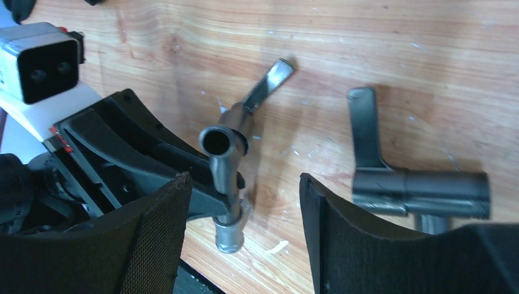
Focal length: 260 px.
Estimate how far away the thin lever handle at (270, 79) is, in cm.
20.2
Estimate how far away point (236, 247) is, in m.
0.21
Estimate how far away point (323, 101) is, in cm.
18.2
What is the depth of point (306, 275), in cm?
23.4
